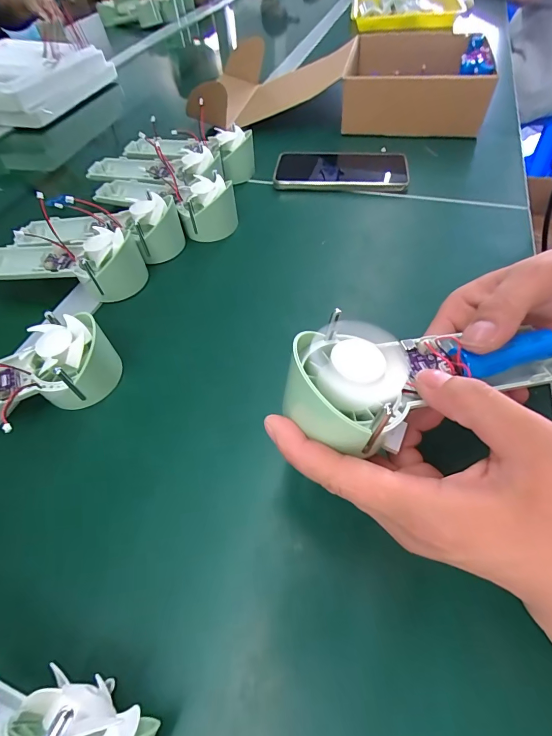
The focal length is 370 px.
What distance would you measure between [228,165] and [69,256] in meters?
0.227

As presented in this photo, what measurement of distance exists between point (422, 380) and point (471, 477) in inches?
1.92

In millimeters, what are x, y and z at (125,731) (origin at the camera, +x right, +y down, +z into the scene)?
(-66, 159, 162)

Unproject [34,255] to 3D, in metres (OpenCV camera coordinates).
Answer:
(-0.248, -0.115, 0.379)

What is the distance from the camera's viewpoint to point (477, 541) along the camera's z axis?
0.488ft

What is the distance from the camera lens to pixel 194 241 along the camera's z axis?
414mm

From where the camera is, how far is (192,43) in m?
1.241

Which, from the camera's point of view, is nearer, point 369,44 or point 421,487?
point 421,487

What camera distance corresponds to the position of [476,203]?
0.422m

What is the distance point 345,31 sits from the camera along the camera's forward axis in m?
1.003

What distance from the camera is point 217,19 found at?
4.459ft

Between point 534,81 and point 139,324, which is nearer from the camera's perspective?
point 139,324

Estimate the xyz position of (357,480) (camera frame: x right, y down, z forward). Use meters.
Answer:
(0.036, 0.049, 0.162)

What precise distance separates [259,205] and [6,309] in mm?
301

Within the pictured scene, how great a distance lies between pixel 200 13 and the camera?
1.192 m

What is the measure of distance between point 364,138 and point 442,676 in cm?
60.1

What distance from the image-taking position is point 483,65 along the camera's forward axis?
1.646ft

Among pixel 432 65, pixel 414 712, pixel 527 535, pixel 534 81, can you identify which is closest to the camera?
pixel 527 535

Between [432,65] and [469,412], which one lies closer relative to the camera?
[469,412]

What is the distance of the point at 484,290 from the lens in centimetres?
23.5

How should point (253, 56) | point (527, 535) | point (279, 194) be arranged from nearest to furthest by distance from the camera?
point (527, 535)
point (279, 194)
point (253, 56)

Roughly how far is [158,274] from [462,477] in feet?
1.082

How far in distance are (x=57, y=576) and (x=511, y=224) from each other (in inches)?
20.68
